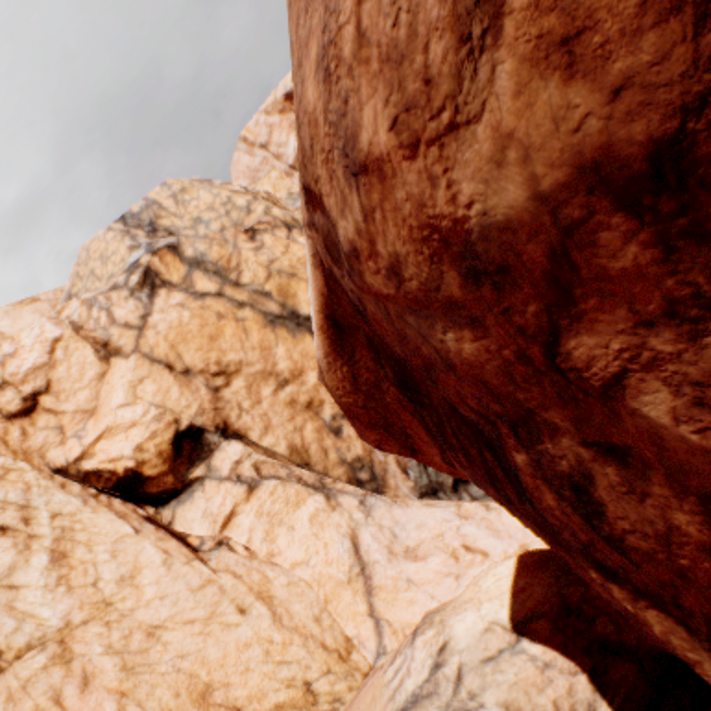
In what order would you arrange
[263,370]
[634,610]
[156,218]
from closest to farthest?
[634,610] < [263,370] < [156,218]

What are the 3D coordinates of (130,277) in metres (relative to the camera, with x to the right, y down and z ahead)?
(-9.66, -3.25, 24.77)

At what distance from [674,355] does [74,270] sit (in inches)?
1196

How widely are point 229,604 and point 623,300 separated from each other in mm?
16158

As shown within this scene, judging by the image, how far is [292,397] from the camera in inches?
950

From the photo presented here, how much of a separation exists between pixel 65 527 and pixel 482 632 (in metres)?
13.2

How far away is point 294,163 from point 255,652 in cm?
3743

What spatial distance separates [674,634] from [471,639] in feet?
27.5

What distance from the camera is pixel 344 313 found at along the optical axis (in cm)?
486

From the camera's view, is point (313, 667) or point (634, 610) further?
point (313, 667)

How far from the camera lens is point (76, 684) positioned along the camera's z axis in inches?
506

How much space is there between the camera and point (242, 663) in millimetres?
14502

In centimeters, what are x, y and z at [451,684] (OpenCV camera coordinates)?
(182, 629, 1087)

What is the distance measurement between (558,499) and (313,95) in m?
2.53

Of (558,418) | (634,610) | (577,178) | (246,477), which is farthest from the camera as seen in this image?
(246,477)

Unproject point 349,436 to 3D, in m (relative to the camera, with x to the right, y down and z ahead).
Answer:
(-0.32, 3.43, 24.36)

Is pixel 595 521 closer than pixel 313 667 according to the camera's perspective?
Yes

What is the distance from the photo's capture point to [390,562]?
17.2m

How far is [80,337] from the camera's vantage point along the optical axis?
23.3 meters

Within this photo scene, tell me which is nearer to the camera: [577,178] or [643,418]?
[577,178]

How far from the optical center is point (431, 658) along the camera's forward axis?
37.3 feet

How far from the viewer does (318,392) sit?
81.0ft

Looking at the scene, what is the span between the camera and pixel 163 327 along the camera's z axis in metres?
23.4
